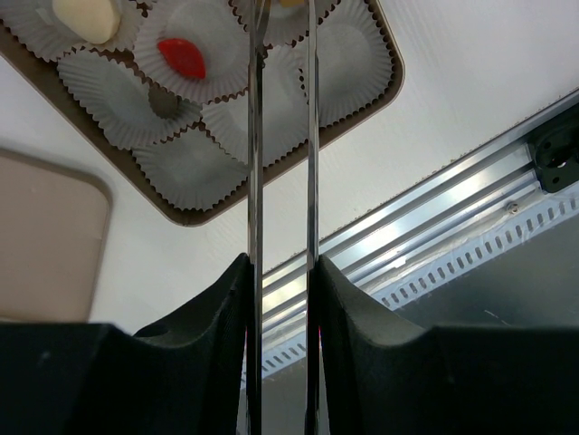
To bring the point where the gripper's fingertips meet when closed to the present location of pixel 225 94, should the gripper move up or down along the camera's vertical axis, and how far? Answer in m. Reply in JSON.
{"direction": "up", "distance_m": 0.100}

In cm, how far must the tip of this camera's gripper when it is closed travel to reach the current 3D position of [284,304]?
23.7

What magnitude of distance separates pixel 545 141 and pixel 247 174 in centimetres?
25.4

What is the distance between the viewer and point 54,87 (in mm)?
204

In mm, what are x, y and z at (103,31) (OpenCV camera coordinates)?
(-113, -113, 212)

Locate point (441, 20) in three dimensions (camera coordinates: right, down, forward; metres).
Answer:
(0.108, -0.142, 0.251)

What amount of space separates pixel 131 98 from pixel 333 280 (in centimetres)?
21.0

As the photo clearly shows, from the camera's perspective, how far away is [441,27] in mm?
253

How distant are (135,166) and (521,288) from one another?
42.1cm

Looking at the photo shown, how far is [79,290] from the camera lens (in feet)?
1.106

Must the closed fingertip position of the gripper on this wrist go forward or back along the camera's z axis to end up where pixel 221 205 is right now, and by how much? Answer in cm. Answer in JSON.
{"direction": "forward", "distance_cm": 11.1}

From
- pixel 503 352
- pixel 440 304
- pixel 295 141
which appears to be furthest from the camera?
pixel 440 304

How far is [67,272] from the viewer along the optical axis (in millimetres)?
325

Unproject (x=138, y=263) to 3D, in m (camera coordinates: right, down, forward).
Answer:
(-0.141, 0.041, 0.329)

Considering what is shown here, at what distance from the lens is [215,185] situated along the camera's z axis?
270 millimetres

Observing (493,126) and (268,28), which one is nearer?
(268,28)

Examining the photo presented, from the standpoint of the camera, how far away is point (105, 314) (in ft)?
1.171

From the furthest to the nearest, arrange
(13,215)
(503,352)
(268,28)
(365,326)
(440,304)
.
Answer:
1. (440,304)
2. (13,215)
3. (268,28)
4. (365,326)
5. (503,352)

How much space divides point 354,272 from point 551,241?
0.701 feet

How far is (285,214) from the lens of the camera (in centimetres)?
32.0

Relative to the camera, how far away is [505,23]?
25.7 cm

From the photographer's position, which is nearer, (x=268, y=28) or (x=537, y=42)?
(x=268, y=28)

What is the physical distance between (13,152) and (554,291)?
0.556 metres

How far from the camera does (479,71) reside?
273mm

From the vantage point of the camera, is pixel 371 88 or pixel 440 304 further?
pixel 440 304

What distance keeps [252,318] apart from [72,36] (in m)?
0.208

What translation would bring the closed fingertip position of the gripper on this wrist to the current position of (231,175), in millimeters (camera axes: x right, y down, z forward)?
(-41, -51, 118)
